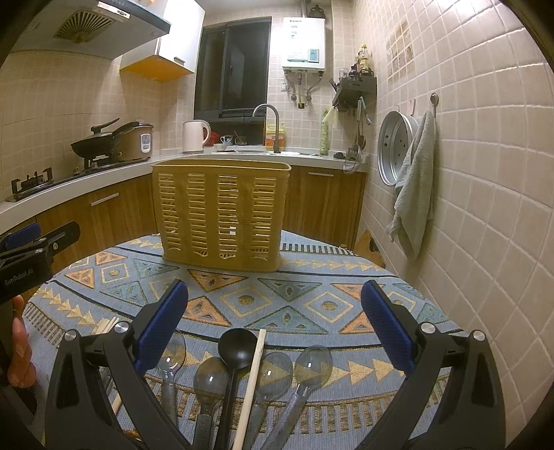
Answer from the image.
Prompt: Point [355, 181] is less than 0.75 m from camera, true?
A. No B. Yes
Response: A

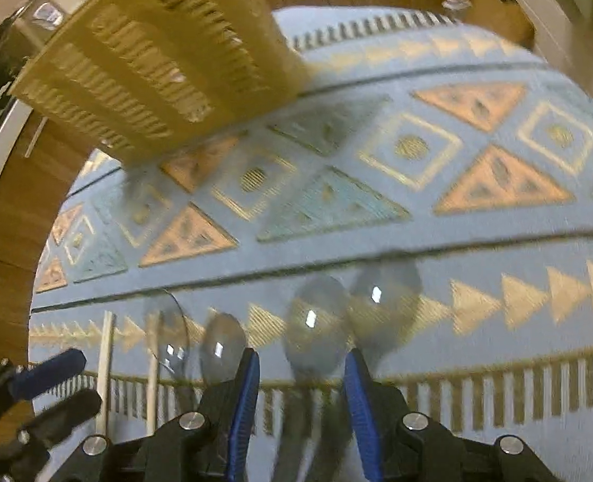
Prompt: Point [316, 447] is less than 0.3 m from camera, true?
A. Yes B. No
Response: A

